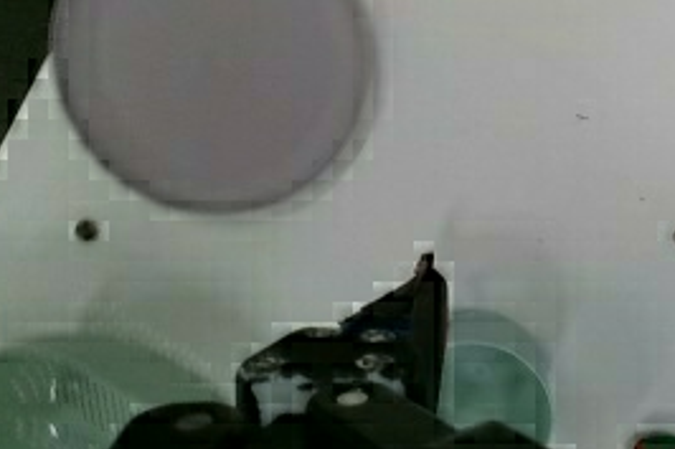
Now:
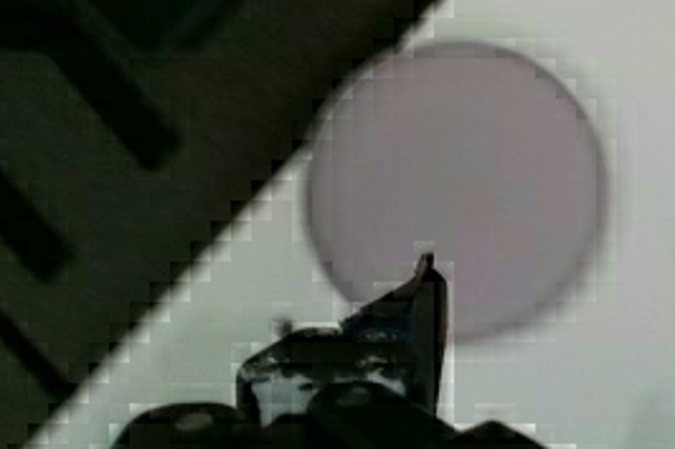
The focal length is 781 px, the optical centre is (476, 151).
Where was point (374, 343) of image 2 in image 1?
on the gripper
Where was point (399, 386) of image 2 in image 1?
on the gripper
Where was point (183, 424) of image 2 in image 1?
on the gripper
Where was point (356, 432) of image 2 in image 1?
on the gripper
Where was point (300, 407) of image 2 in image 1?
on the gripper
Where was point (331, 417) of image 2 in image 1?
on the gripper
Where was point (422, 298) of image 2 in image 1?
on the gripper
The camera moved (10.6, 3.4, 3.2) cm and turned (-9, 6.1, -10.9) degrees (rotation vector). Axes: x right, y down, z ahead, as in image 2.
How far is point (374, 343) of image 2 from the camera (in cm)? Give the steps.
Same point in image 1: it moves with the camera, so can't triangulate
Depth by eye ≈ 12.1 cm
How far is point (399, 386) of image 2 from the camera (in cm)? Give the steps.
Same point in image 1: it moves with the camera, so can't triangulate
Depth by eye ≈ 10.9 cm
